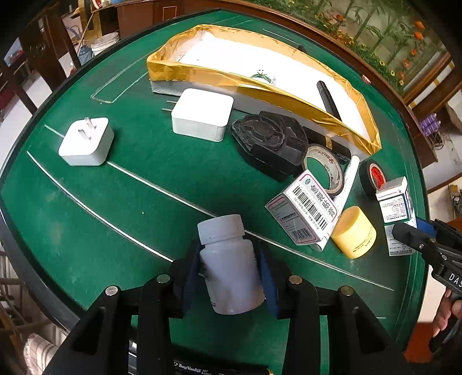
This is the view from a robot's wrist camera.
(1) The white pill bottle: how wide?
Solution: About 3.4 centimeters.
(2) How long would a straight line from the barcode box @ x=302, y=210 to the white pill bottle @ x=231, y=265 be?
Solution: About 6.1 centimeters.
